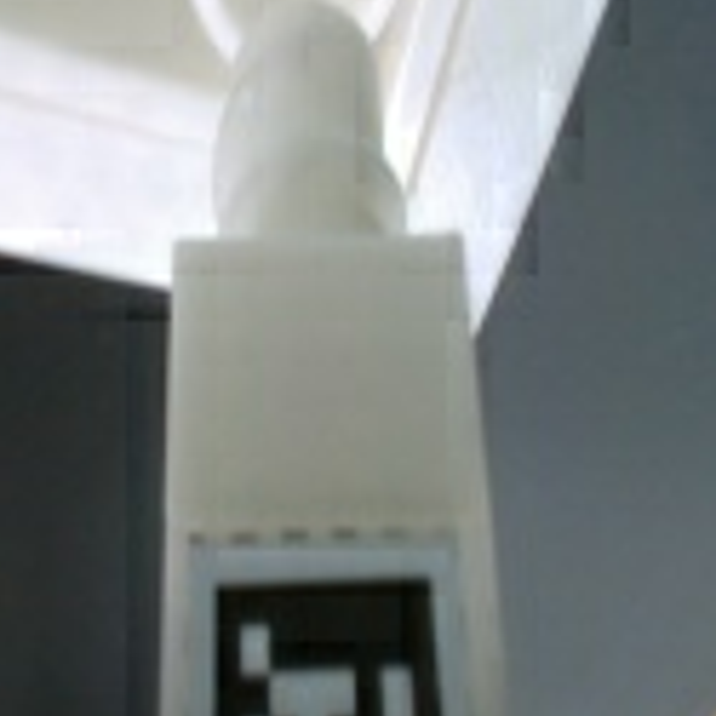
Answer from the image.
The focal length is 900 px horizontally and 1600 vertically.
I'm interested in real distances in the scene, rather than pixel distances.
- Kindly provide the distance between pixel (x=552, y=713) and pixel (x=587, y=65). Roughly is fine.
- Approx. 16 cm.
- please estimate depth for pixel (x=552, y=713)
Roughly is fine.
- Approx. 31 cm.
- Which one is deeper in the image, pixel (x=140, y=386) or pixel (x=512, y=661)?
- Pixel (x=512, y=661).
